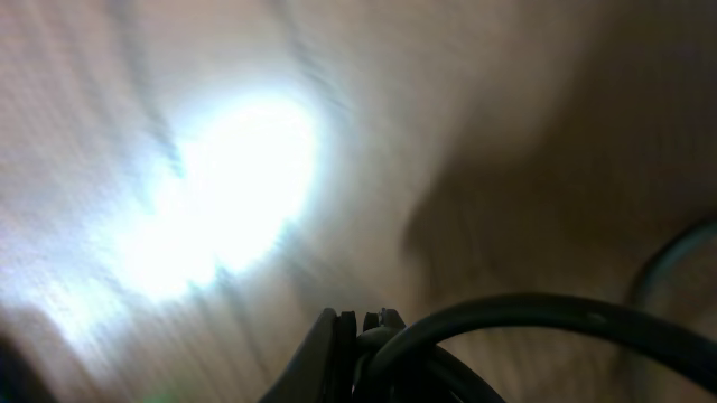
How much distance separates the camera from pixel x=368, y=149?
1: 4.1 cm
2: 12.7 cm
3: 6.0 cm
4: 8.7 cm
2
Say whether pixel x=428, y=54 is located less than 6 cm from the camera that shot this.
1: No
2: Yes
1
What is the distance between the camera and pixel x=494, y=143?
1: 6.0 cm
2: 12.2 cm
2
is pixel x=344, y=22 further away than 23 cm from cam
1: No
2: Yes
1
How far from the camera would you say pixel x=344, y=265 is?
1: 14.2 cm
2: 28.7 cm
1
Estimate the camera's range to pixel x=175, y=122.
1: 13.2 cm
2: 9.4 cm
1
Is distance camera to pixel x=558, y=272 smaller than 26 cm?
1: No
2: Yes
2
